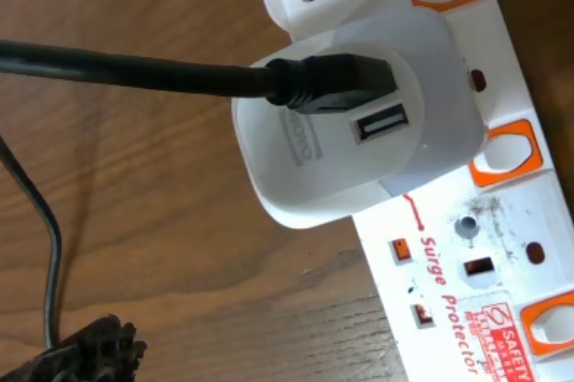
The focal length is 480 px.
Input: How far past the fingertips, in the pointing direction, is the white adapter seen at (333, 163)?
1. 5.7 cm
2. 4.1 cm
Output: 2.
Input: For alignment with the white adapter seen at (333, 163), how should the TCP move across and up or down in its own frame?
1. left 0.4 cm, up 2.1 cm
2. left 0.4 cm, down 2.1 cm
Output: 1.
